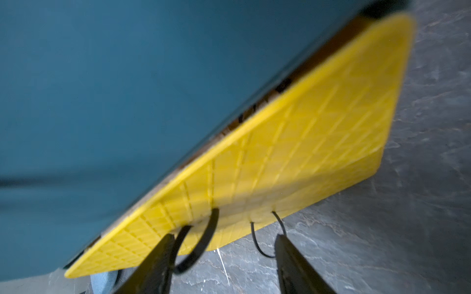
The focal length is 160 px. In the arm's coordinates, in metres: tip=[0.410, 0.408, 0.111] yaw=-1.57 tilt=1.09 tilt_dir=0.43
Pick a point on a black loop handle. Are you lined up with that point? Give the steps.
Black loop handle: at (262, 253)
Spot straight below the gripper: (227, 241)
Error right in the image ≈ -0.024 m (measured in the arm's xy plane; from this camera angle, the point appears right of the landing spot)
Error up in the image ≈ -0.011 m
Image right, in the arm's axes = (cos(yaw), sin(yaw)) = (cos(-1.57), sin(-1.57)) = (0.001, -1.000)
Image up, in the arm's axes = (-sin(yaw), cos(yaw)) = (1.000, 0.001)
Move = error right × image right + error up × image up = -0.024 × (0.001, -1.000) + (-0.011) × (1.000, 0.001) = (-0.011, 0.024) m
Target = tip + move = (0.410, 0.408) + (-0.011, 0.024) = (0.399, 0.432) m
Distance to move = √((-0.011)² + 0.024²) = 0.026 m
Lined up (within 0.02 m)? 0.026 ≥ 0.02, so no
